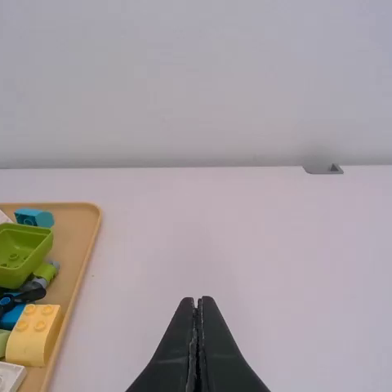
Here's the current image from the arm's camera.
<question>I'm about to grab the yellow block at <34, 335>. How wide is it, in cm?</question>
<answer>3.6</answer>
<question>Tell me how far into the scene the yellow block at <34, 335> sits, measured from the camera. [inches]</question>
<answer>10.5</answer>
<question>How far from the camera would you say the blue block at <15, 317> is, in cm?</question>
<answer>28.1</answer>
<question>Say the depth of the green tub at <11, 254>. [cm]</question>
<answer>33.6</answer>
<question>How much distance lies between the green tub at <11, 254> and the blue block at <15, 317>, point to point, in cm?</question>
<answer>8.0</answer>
